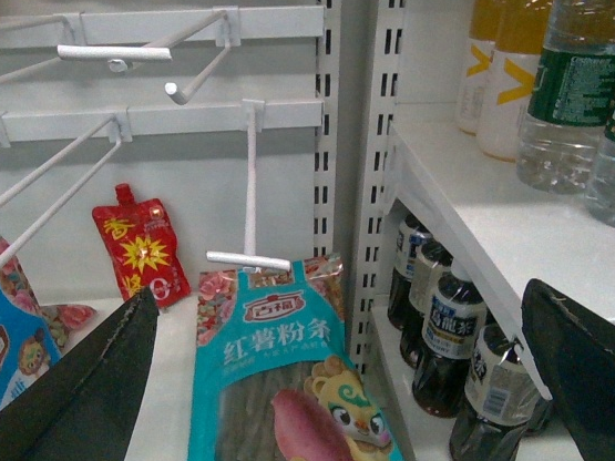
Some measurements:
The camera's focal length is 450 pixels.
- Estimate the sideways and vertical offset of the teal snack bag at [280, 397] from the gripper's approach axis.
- Left by 2.4 cm, down by 29.8 cm
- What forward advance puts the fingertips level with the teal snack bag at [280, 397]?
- 19.7 cm
